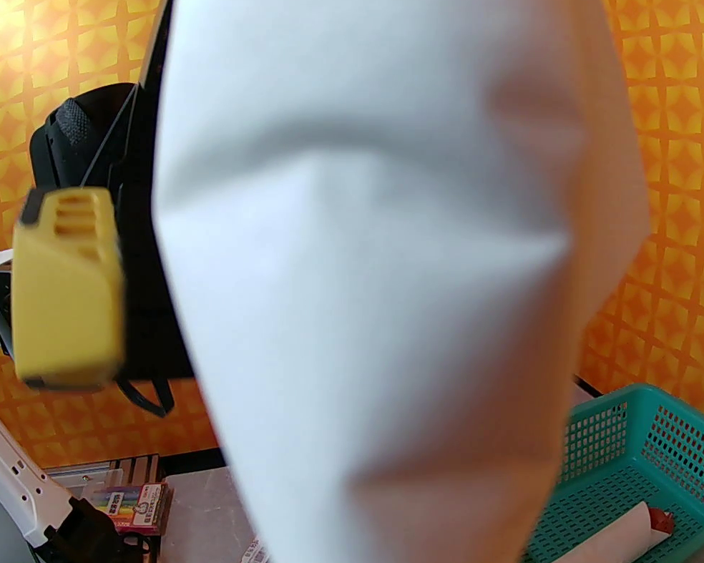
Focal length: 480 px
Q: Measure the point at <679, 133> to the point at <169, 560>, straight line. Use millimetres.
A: I get 838 mm.
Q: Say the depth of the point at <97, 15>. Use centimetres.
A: 49.8 cm, roughly.
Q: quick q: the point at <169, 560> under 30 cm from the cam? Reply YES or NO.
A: NO.
